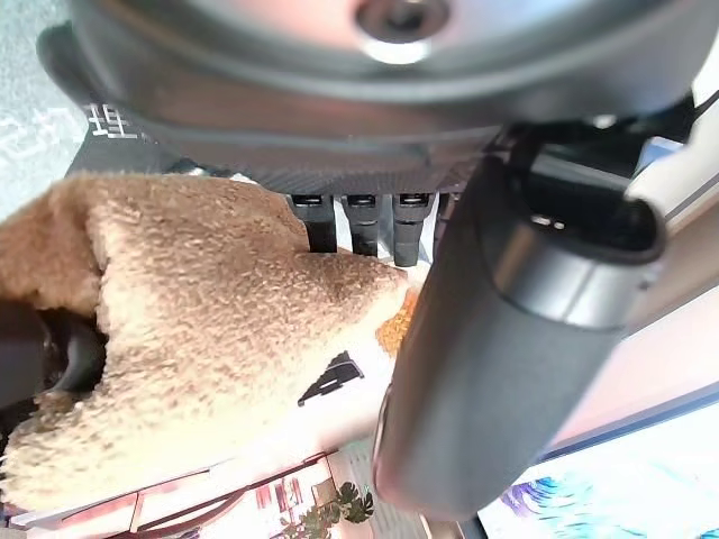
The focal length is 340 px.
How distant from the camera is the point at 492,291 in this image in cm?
5.7

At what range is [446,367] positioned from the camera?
6.7 cm

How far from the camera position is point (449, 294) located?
0.210ft

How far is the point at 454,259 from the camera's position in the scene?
0.204 feet

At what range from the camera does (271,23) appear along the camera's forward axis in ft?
0.14

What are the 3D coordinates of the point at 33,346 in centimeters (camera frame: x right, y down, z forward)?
(-9.8, 1.8, 9.6)

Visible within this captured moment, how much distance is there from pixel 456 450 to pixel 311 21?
0.08 meters

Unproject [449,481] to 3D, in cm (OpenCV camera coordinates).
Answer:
(1.6, 4.5, 7.8)

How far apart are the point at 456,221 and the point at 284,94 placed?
0.114 ft

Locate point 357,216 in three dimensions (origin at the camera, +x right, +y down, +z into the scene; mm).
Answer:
(-7, -25, 127)

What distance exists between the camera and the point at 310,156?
0.06 metres

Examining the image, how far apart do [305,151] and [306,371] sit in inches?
3.15

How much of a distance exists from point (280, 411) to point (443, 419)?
0.218 feet

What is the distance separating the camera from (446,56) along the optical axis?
0.149ft

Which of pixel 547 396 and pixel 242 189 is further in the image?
pixel 242 189

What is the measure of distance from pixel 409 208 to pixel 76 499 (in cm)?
14.2

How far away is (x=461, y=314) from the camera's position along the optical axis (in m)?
0.06

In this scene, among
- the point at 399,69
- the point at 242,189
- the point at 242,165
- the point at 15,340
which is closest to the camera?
the point at 399,69

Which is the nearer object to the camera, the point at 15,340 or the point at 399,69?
the point at 399,69

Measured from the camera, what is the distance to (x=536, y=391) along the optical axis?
0.06 meters

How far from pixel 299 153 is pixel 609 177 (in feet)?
0.17

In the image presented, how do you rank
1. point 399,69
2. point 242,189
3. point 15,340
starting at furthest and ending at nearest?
point 242,189
point 15,340
point 399,69
